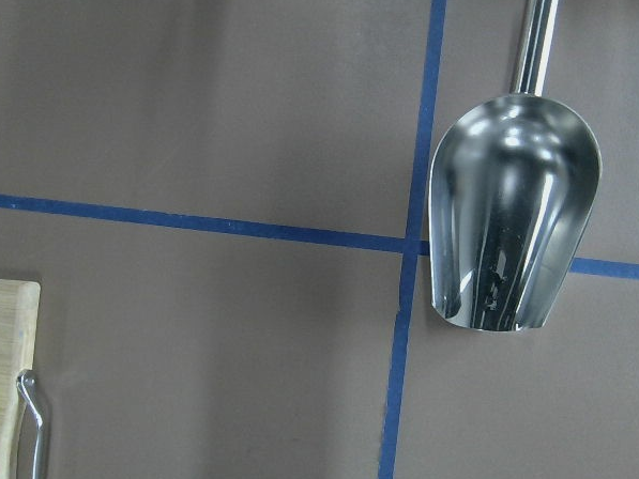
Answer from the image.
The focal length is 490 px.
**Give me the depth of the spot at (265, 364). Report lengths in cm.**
34.3 cm

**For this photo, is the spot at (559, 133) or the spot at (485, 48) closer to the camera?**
The spot at (559, 133)

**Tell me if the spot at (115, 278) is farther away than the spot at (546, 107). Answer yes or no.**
Yes

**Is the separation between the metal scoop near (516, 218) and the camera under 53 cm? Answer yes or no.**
Yes

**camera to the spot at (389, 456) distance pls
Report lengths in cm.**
33.2 cm

